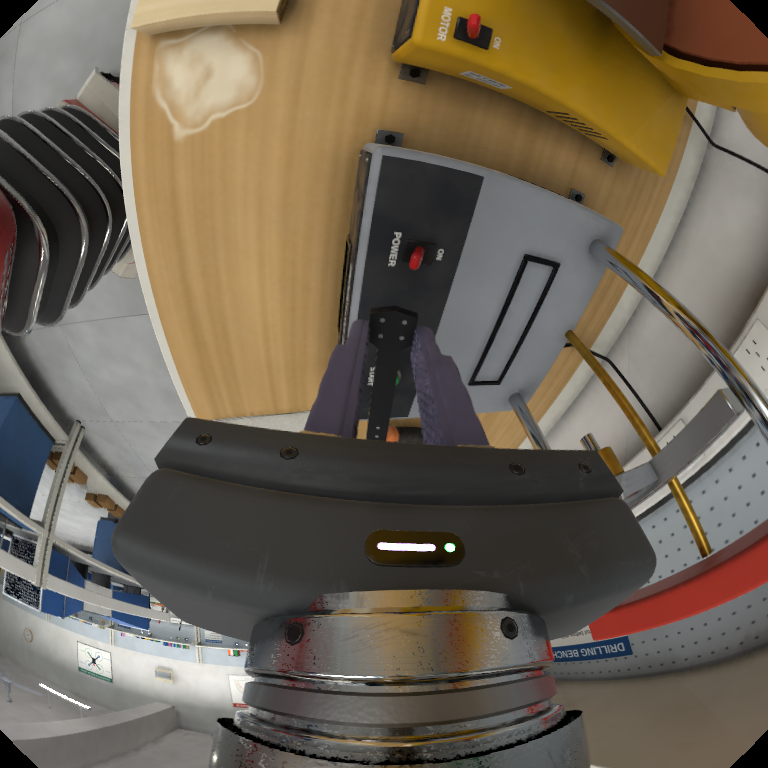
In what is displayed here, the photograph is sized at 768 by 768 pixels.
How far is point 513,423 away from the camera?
23.89 inches

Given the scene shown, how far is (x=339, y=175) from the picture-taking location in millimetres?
234

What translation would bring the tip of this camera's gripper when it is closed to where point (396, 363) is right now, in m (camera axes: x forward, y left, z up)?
(0.014, -0.004, -0.015)

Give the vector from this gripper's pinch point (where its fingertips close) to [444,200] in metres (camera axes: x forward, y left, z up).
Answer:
(-0.002, -0.041, 0.109)

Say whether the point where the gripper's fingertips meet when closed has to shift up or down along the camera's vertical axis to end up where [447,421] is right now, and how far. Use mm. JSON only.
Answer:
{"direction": "down", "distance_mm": 43}

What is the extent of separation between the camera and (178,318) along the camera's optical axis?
297mm

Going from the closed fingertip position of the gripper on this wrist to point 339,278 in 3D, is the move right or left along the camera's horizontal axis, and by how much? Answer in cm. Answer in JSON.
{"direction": "left", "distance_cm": 5.1}

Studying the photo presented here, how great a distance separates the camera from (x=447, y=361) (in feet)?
0.508

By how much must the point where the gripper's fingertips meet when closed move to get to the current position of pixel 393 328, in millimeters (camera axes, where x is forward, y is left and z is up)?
(-9, -2, 6)

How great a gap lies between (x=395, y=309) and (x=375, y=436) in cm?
14.2

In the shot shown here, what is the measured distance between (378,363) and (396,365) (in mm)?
13

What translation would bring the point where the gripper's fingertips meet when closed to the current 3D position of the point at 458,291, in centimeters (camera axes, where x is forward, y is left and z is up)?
(6.3, -6.3, 5.5)

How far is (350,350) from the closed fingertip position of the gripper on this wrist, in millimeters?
59

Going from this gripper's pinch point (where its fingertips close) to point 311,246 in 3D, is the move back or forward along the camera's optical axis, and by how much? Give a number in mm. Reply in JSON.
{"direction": "forward", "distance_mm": 74}

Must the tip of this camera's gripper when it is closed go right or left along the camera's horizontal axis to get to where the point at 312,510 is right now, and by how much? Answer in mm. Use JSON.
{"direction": "left", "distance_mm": 19}

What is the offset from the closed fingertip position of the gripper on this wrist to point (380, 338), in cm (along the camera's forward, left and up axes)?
(-0.2, 0.7, 0.1)

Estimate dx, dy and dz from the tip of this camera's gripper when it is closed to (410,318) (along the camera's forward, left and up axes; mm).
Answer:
(-15, -12, 11)

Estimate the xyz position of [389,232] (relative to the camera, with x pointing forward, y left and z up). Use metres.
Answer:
(0.218, -0.004, 0.115)

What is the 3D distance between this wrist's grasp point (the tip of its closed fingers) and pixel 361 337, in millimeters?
38

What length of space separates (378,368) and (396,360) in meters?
0.015
